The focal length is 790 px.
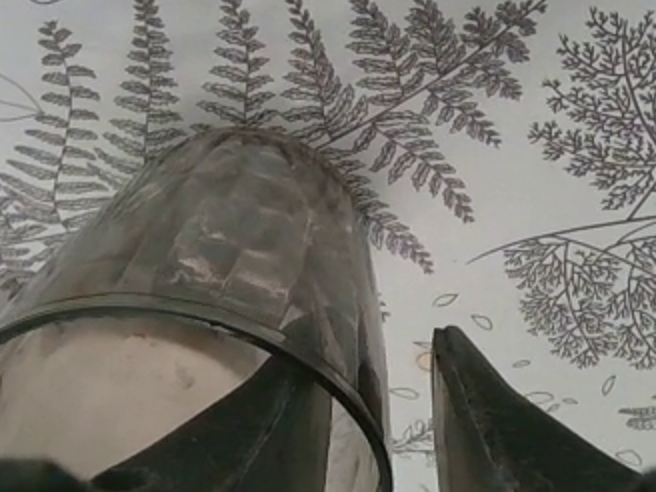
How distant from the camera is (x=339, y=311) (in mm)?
131

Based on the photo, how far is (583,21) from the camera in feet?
0.510

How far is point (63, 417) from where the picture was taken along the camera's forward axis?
154 millimetres

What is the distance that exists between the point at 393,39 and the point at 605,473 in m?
0.110

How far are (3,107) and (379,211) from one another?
89 millimetres

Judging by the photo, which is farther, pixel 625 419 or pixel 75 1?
pixel 625 419

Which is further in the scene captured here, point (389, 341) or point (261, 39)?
point (389, 341)

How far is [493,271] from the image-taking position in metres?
0.193

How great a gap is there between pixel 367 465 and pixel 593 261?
0.090 meters

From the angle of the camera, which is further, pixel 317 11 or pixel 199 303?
pixel 317 11

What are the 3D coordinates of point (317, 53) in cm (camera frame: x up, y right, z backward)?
(4.1, -0.2, -16.6)

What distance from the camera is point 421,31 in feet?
0.528

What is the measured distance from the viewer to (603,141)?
0.170 meters

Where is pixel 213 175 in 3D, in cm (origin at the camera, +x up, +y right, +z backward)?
(1.3, -2.1, -15.0)

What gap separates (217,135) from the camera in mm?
177

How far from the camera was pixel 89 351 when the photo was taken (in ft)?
0.536

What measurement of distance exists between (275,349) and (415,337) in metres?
0.102

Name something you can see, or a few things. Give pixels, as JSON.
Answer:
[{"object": "grey glass", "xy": [177, 283]}]
